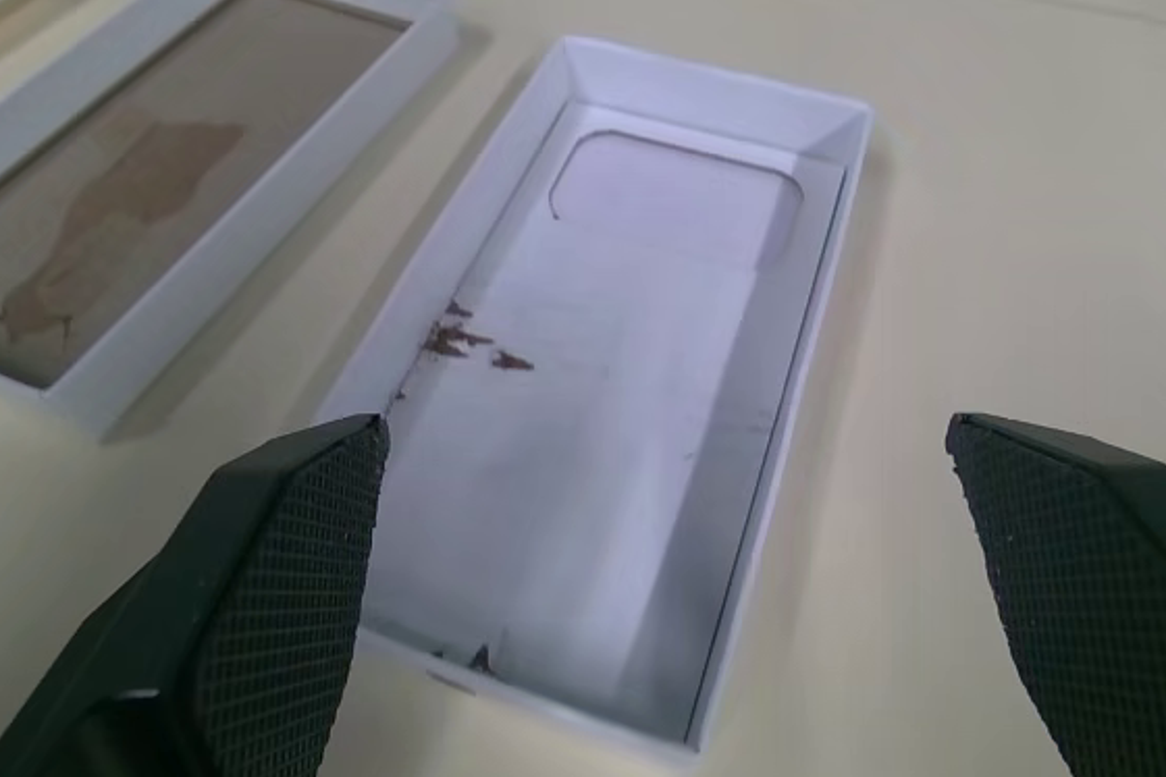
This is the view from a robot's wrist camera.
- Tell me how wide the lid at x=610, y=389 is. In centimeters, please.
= 10.1
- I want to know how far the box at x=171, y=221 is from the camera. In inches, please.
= 8.9
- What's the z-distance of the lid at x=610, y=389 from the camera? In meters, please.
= 0.201
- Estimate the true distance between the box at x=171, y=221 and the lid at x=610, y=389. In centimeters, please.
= 13.3
